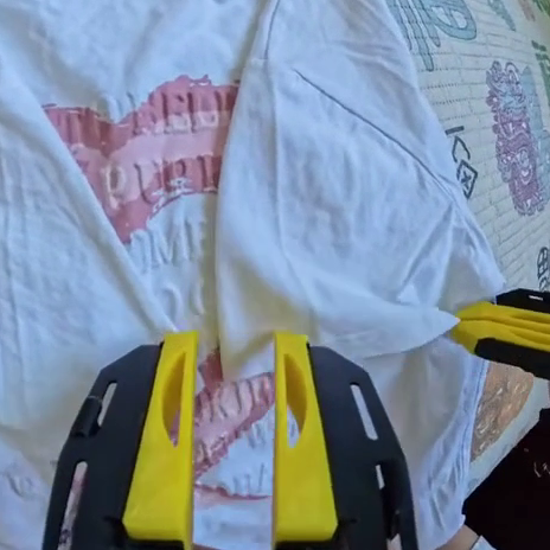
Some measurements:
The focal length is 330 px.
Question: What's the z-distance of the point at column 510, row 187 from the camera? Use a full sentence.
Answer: Along the camera's viewing axis, the point at column 510, row 187 is 0.28 m out.

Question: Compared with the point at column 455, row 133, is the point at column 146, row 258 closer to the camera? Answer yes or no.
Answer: Yes

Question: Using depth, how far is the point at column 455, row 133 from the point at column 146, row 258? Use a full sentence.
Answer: The 3D distance between the point at column 455, row 133 and the point at column 146, row 258 comes to 0.24 m.

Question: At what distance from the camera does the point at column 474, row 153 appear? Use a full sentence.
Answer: The point at column 474, row 153 lies at roughly 0.24 m from the camera.

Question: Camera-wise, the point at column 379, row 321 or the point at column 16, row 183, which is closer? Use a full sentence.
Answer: In this photo, of the point at column 379, row 321 and the point at column 16, row 183, the one closer to the camera is the point at column 16, row 183.

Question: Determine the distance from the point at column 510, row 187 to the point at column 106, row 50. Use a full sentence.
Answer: The distance separating the point at column 510, row 187 and the point at column 106, row 50 is roughly 0.34 m.

